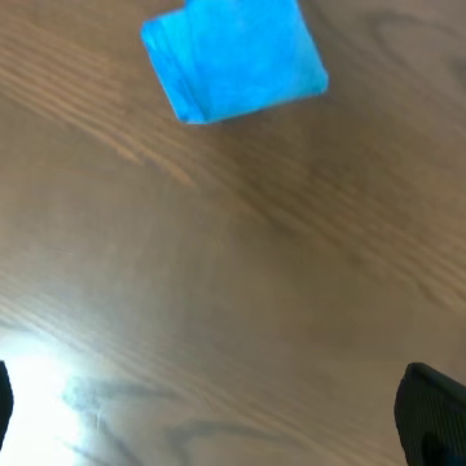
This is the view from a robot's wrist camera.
[request] Find: distance between gripper tips and the cloth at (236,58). (in centimetres) Round it. Leave out the unit.
[reply] 34
